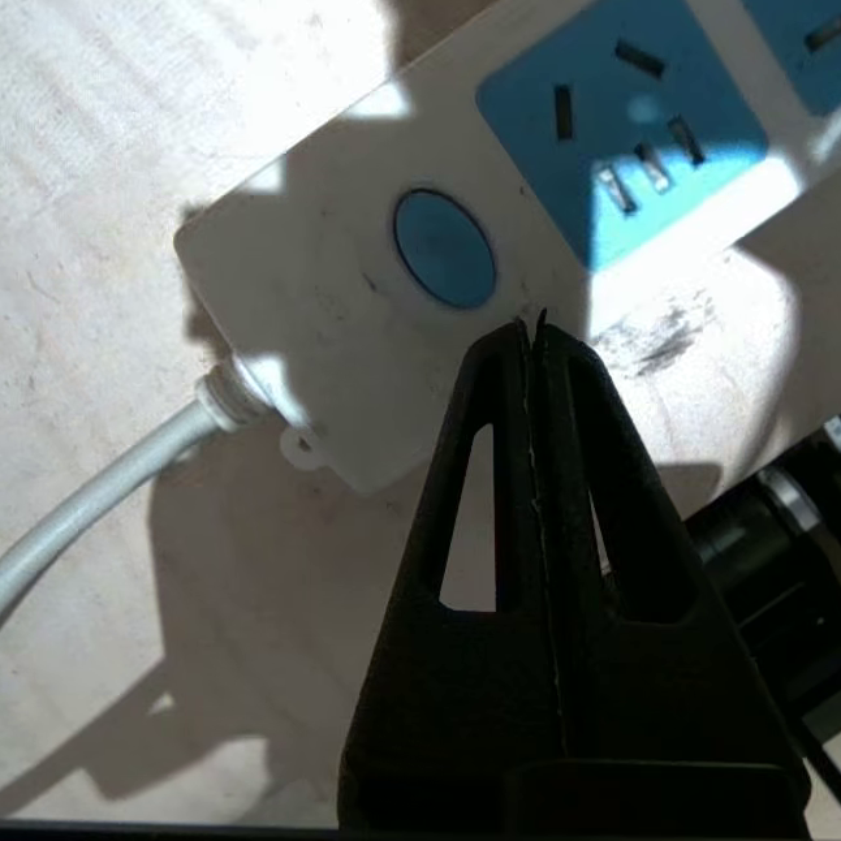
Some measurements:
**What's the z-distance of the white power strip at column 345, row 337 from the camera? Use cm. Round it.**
That's 16 cm.

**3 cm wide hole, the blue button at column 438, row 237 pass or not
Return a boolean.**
true

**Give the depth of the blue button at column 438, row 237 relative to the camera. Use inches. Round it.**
Somewhere near 6 in.

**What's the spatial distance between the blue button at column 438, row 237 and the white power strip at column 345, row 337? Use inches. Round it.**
I get 1 in.

